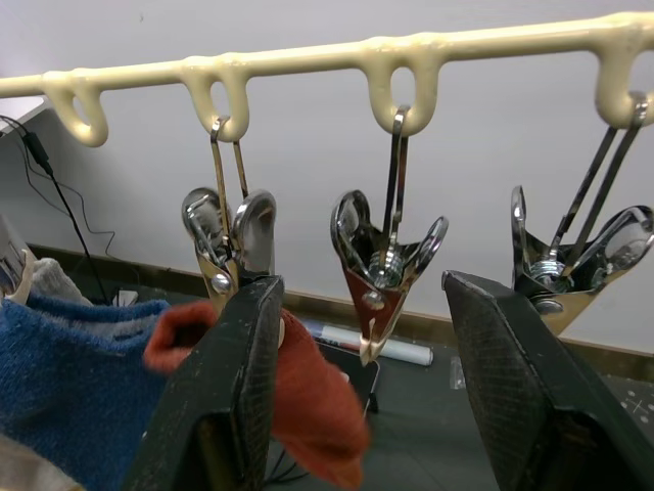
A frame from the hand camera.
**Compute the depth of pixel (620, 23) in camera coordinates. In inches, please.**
4.1 in

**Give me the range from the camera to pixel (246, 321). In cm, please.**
7.6 cm

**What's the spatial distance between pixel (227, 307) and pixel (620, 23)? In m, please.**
0.121 m

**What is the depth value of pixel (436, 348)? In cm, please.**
100.4 cm

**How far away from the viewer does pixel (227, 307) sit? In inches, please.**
3.3 in

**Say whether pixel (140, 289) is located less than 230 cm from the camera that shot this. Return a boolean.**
True

